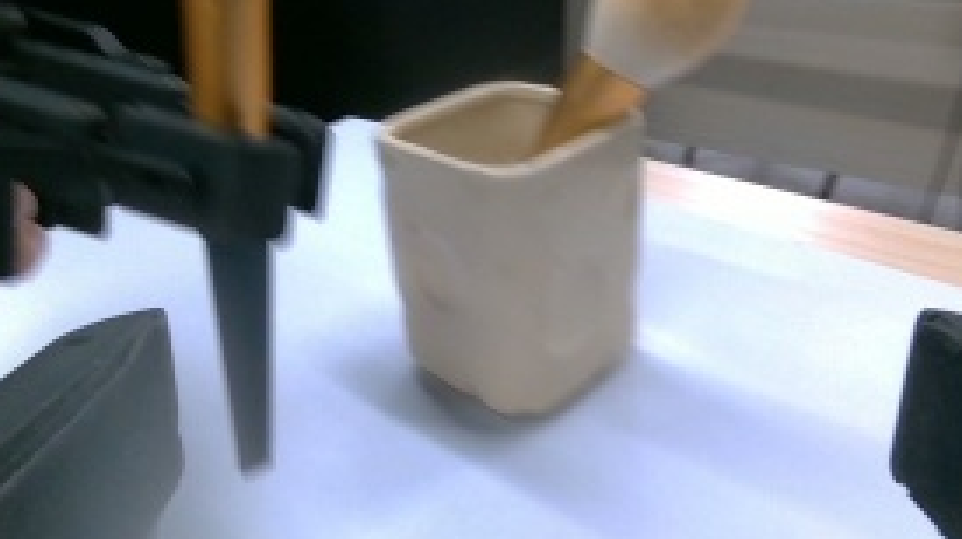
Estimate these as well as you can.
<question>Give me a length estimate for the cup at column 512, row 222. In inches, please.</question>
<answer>About 5.4 inches, I think.</answer>
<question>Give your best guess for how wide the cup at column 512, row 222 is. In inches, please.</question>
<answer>Approximately 3.6 inches.</answer>
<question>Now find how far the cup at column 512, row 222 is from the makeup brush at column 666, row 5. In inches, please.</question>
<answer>Best guess: 3.3 inches.</answer>
